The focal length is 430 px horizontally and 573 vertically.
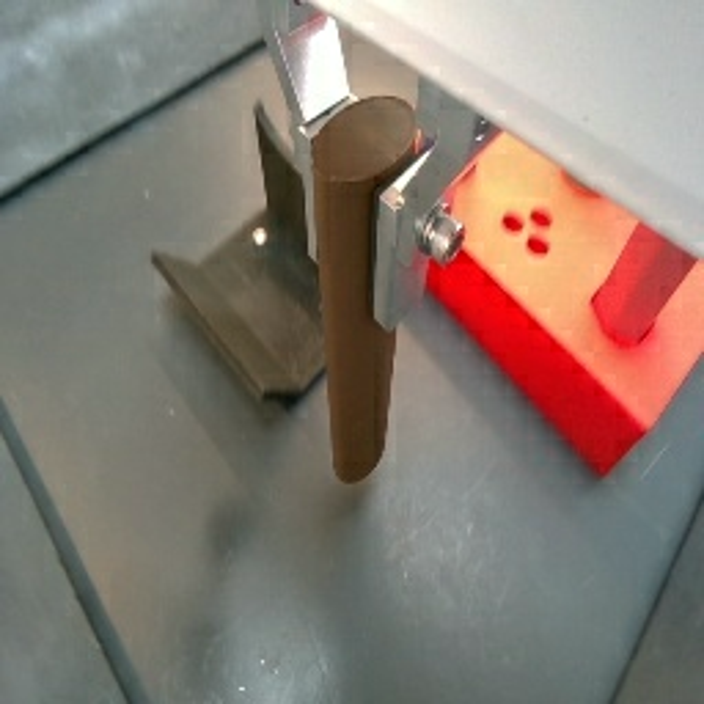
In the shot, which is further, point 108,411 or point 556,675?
point 108,411

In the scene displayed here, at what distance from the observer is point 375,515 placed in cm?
25.2

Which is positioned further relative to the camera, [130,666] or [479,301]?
[479,301]

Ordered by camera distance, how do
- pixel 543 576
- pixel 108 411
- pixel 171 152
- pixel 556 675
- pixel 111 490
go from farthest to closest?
pixel 171 152 > pixel 108 411 > pixel 111 490 > pixel 543 576 > pixel 556 675

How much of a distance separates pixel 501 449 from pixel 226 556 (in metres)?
0.173

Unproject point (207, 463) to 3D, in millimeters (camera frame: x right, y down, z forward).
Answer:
(-85, 52, 267)

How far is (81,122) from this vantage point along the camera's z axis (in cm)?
39.2

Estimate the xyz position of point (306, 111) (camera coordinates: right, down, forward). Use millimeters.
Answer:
(-11, -54, 127)

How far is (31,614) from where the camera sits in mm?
206

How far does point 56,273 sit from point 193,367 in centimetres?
13.8

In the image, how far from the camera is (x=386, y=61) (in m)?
0.461

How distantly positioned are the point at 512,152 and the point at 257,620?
0.955 ft

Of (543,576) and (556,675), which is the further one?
(543,576)

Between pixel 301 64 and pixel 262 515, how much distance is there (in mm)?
190

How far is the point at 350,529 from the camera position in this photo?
24.9cm

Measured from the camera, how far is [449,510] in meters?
0.253

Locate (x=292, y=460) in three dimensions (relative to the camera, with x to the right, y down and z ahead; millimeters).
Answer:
(-32, 51, 267)

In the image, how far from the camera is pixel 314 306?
309 millimetres

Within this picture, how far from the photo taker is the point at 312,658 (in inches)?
8.68

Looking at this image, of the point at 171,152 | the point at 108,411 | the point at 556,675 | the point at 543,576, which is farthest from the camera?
the point at 171,152

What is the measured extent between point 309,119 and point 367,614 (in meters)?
0.189

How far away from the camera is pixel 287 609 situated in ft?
0.756

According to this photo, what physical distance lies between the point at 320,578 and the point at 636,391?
0.617 ft
